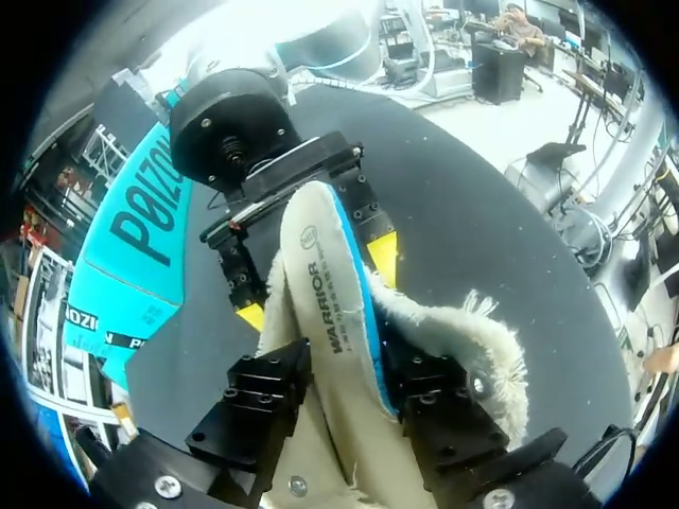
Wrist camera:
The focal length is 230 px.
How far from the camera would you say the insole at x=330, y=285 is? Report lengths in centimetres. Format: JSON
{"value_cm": 10.8}
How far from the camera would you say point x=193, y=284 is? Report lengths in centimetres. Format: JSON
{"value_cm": 23.4}
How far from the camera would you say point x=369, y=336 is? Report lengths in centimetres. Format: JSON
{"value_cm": 9.3}
